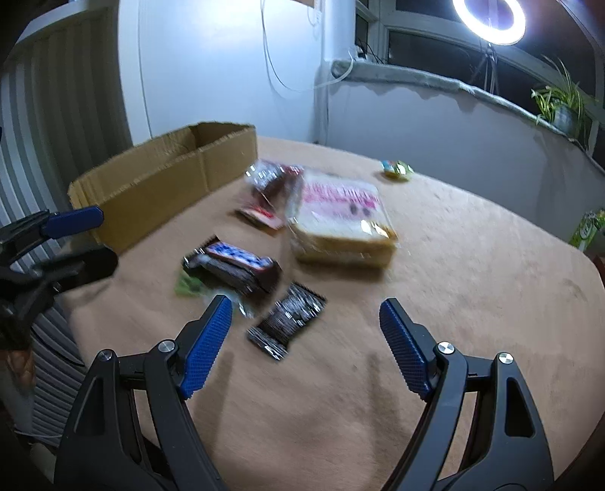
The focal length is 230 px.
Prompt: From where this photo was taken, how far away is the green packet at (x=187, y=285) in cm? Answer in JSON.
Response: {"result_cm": 16.8}

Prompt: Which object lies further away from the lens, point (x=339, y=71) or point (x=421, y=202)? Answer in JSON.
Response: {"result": "point (x=339, y=71)"}

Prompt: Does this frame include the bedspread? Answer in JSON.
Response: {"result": false}

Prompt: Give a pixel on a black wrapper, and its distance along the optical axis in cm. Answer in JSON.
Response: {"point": [289, 325], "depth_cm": 14.2}

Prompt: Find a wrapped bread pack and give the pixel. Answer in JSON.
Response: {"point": [340, 223]}

